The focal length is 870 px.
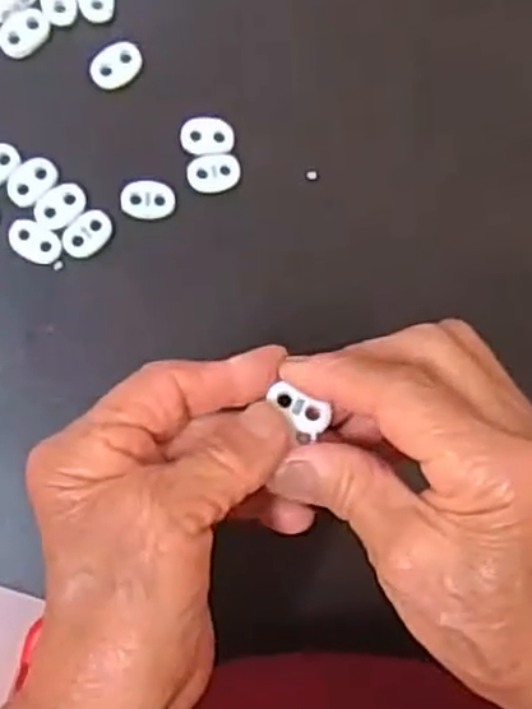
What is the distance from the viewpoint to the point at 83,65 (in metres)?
0.388

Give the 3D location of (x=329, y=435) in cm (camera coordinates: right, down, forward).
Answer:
(2.2, 2.8, 29.7)

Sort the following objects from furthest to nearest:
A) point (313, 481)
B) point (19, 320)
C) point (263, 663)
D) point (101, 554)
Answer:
1. point (19, 320)
2. point (263, 663)
3. point (313, 481)
4. point (101, 554)

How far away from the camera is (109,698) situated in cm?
23.0

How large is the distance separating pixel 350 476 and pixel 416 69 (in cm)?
21.6

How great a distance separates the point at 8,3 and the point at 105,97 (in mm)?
54

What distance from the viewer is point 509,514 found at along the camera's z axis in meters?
0.240

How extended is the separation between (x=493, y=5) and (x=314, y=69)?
0.281ft

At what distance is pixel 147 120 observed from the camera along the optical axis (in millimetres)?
389

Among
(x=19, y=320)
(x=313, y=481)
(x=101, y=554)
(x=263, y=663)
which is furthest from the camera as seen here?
(x=19, y=320)

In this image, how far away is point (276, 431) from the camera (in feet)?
0.905

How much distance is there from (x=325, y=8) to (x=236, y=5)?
0.039m

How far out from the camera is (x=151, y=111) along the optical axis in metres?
0.389

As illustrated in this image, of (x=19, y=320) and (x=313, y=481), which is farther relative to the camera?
(x=19, y=320)

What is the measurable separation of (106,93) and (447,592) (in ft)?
0.845

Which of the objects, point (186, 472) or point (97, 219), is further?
point (97, 219)

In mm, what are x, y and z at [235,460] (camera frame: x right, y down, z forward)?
(-9, 33, 265)

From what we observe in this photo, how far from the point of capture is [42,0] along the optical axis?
1.266 ft

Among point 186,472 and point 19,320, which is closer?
point 186,472

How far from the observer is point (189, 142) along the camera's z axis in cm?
38.9

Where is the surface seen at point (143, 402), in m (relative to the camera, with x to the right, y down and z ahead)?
(-0.037, 0.015, 0.267)

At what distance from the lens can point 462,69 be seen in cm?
41.0

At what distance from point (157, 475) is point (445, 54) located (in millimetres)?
256
